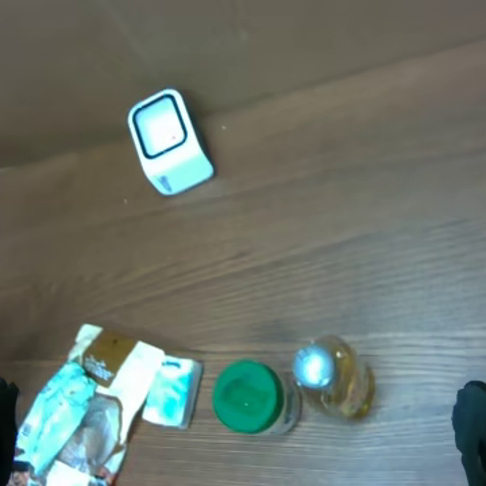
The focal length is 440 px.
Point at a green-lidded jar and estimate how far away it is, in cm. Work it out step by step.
Location: (257, 397)
Opposite edges: (257, 362), (257, 434)
Size in the image = 434 - 362 = 72 px
Physical size ≈ 6.3 cm
Distance from the camera = focal length * physical size / size in the image = 440 * 6.3 / 72 = 38.5 cm
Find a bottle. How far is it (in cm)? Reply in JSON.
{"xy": [332, 371], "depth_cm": 31.6}
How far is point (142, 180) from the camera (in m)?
0.706
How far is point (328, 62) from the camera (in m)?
0.610
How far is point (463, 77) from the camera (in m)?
0.557
